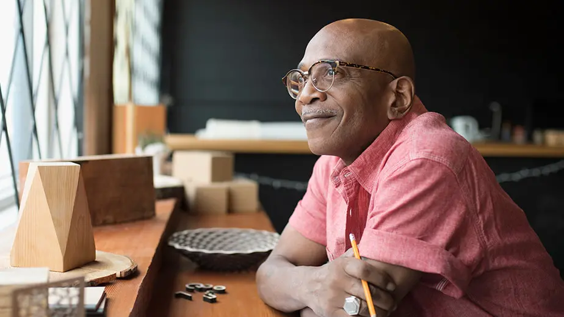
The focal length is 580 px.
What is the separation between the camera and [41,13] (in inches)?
78.7

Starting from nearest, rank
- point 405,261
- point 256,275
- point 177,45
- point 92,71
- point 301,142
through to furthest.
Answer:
point 405,261 → point 256,275 → point 92,71 → point 301,142 → point 177,45

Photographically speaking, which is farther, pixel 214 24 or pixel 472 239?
pixel 214 24

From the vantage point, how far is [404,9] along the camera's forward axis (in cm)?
748

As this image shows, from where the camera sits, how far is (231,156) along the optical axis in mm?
3254

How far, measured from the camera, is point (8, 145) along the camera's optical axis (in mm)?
1665

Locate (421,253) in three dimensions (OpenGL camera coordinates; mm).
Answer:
(250, -171, -1047)

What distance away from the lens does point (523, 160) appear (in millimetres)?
5266

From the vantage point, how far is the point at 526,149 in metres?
5.16

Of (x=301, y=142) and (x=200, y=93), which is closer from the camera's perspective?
(x=301, y=142)

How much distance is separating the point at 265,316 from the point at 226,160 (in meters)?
1.82

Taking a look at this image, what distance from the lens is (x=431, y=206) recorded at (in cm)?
107

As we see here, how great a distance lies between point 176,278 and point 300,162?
325 centimetres

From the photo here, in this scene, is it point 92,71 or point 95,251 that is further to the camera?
point 92,71

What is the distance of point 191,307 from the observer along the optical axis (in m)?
1.45

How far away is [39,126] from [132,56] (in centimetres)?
218

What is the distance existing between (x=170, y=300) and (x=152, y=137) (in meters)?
2.07

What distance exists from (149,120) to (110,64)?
2.95ft

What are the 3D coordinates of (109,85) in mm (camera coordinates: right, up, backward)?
(-781, 332, -2641)

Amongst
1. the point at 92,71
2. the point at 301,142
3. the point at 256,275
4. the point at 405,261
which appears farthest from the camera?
the point at 301,142

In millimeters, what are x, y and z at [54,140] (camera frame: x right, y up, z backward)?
(-874, 70, -2236)

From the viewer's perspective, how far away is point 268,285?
145cm

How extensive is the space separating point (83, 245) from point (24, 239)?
13cm
